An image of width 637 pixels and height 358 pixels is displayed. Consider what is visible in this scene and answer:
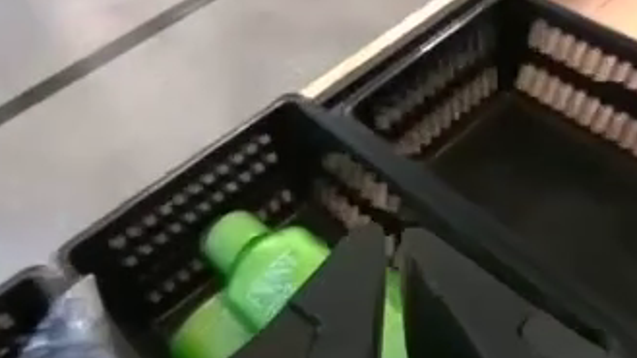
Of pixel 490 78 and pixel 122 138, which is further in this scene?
pixel 122 138

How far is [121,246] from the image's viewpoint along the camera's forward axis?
0.232m

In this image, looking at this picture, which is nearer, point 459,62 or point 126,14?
point 459,62

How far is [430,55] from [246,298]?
0.129 metres

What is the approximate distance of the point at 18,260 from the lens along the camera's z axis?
1.321m

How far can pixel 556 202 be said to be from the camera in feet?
0.886

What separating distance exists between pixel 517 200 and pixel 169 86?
1433 millimetres

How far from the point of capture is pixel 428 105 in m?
0.277

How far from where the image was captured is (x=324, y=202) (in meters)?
0.272

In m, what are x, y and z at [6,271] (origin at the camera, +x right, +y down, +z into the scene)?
(-0.641, 0.191, 1.306)

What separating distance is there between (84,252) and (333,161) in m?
0.098

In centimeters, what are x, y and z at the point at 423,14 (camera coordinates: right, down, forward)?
(5.8, -9.2, 34.5)

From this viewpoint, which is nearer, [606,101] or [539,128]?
[606,101]

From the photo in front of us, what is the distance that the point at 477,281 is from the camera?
8.2cm

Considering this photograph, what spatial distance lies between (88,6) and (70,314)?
1.878 m

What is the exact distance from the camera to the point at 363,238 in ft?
0.326

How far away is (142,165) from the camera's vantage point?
4.734ft
